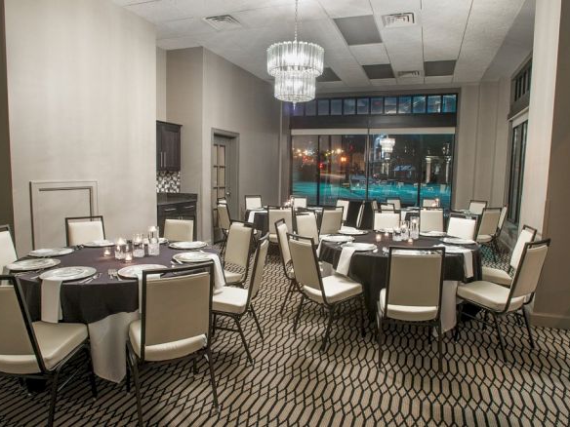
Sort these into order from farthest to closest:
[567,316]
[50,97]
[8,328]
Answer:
[50,97], [567,316], [8,328]

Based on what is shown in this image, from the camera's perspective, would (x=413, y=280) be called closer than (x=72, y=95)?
Yes

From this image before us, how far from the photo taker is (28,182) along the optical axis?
429cm

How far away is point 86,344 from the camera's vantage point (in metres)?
2.62

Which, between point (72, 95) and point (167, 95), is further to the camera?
point (167, 95)

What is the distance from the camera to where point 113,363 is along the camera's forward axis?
2690mm

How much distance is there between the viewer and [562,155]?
12.0 ft

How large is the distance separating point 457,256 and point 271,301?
2.06 meters

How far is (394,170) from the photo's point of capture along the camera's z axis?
36.8 ft

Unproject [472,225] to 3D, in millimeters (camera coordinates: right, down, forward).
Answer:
(2357, 153, 4950)

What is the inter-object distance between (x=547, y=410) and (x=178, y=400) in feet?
7.72

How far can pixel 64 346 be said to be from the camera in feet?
7.71

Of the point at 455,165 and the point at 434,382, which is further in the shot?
the point at 455,165

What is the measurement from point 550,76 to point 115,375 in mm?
4503

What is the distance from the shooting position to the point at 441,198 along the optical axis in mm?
10651

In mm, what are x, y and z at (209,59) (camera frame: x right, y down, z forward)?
(-1378, -2809, 7314)

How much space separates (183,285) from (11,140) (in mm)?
3110

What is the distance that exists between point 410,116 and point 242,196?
4853 mm

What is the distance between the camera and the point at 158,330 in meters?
2.28

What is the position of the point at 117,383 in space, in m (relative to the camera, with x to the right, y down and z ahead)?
(-1.16, 1.18, 2.78)

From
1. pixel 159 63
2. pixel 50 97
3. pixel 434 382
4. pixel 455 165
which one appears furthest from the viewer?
pixel 455 165

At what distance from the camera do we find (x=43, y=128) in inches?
174

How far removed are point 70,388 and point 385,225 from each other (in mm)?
4226
